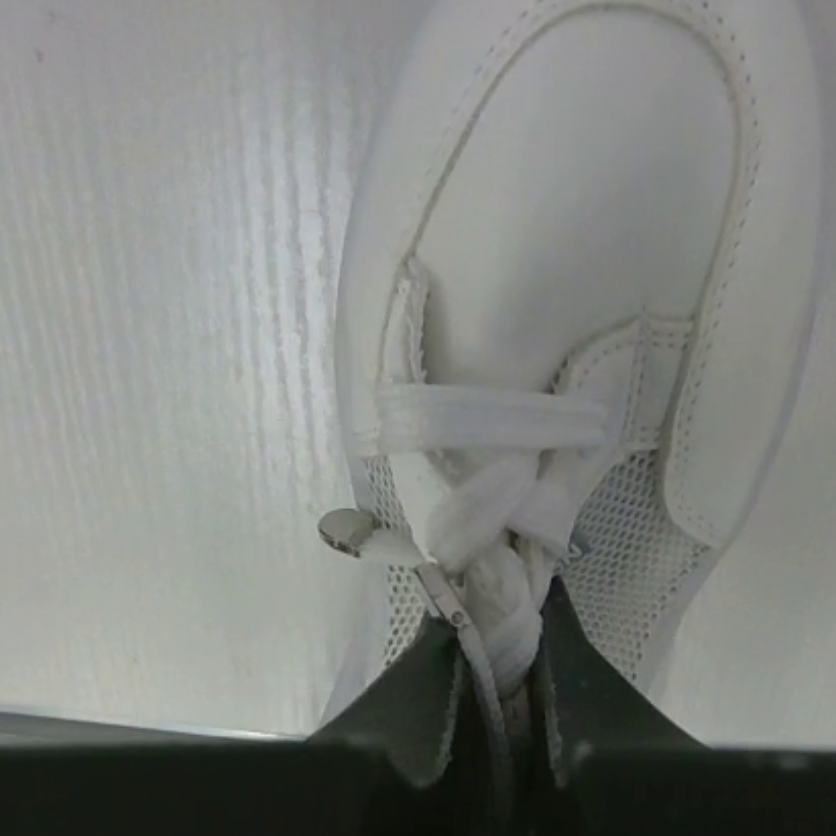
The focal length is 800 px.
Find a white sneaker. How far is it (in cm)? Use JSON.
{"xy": [586, 220], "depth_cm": 11.2}
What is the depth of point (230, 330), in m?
0.167
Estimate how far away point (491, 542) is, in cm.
11.3
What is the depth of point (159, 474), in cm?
18.1
